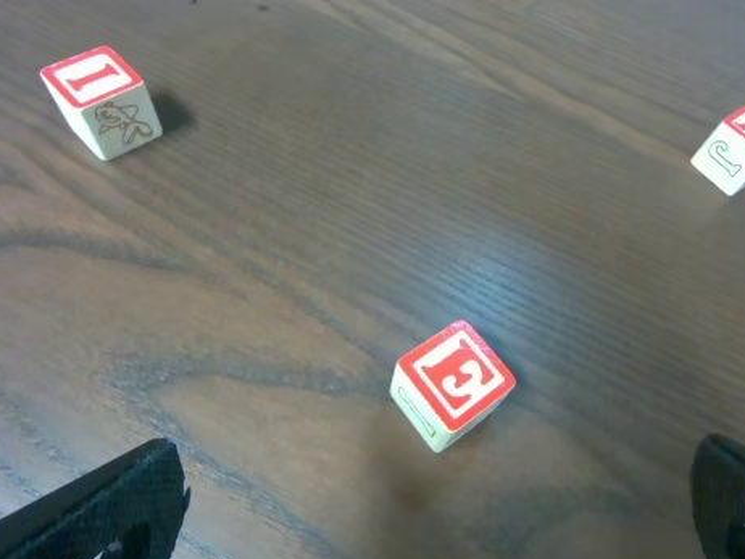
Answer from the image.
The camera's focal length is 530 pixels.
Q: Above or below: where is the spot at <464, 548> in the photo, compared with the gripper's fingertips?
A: below
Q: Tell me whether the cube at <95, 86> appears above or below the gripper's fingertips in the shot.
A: above
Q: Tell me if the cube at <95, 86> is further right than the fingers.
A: no
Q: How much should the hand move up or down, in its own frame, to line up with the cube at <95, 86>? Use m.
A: up: 0.058 m
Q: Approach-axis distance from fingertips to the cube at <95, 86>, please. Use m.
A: 0.155 m
